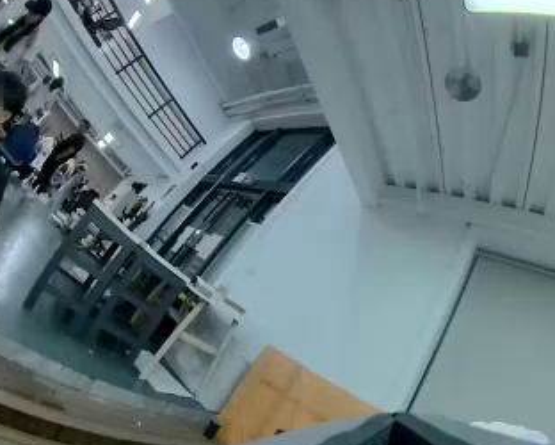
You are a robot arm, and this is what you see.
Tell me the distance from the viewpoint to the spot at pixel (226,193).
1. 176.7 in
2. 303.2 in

1

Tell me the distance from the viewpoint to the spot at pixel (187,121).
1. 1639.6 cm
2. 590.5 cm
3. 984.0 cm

2

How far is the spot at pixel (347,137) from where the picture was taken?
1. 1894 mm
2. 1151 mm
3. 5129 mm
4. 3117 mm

1

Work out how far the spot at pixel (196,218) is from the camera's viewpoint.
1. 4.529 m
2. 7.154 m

1

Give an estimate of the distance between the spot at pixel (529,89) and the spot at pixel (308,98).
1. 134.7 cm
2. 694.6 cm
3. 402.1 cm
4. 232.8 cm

3

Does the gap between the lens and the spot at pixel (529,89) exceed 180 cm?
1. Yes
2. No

2

